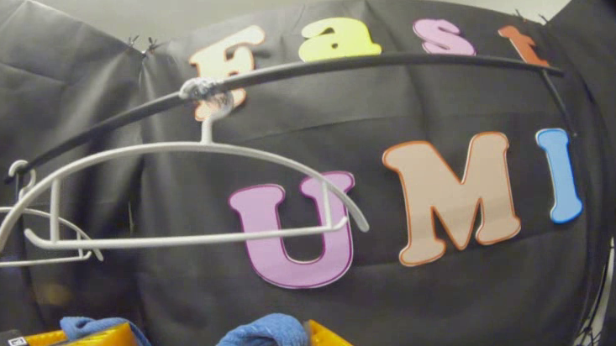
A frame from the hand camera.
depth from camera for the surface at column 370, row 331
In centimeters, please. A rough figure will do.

52cm

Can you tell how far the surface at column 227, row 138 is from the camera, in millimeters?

692mm

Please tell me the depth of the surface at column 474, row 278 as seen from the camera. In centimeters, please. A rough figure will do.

52cm

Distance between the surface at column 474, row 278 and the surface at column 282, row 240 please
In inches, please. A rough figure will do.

20in

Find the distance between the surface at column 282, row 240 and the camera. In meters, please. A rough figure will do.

0.64m

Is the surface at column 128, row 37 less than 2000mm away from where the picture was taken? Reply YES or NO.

YES

